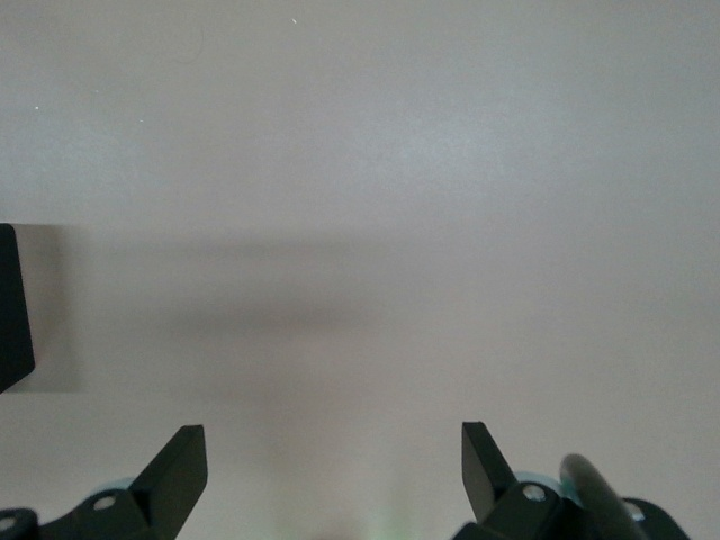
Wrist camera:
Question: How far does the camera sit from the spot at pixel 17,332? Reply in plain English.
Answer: 60.1 cm.

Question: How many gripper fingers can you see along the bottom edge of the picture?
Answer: Two gripper fingers are visible along the bottom edge.

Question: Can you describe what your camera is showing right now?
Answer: A mostly bare, pale grey surface with soft shadows and reflections, a black object cut off at the left edge, and black gripper parts at the bottom.

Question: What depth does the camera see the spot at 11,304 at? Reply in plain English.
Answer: I'd say 59.1 cm.

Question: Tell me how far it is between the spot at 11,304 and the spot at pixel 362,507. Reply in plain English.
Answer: 58.7 cm or so.

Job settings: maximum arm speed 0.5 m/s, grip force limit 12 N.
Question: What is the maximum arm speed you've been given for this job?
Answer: The maximum arm speed is 0.5 m/s.

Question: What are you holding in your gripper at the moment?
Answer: Nothing, it's empty.

